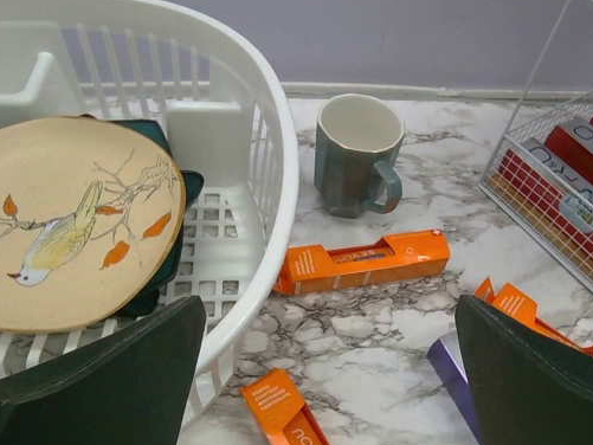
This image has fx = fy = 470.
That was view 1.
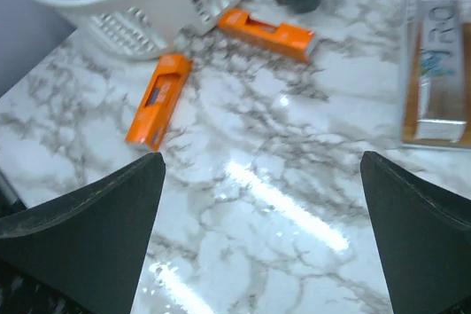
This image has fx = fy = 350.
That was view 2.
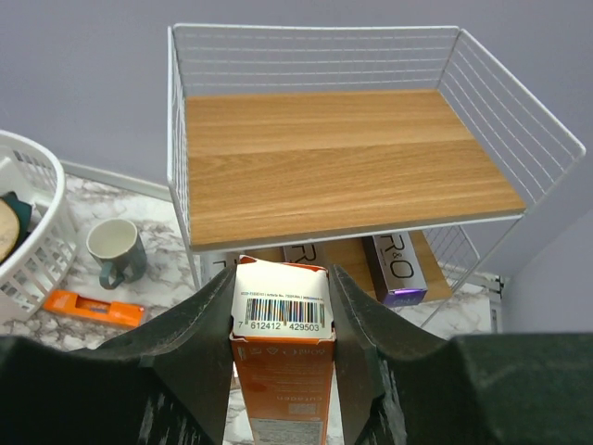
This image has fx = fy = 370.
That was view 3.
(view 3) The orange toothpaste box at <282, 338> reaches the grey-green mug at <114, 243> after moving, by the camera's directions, 31.7 centimetres to the left, 0.3 centimetres up and 51.5 centimetres forward.
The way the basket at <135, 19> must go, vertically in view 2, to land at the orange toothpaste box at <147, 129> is down.
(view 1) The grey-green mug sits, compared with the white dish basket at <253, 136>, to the right in the photo.
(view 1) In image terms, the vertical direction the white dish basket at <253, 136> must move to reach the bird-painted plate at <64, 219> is down.
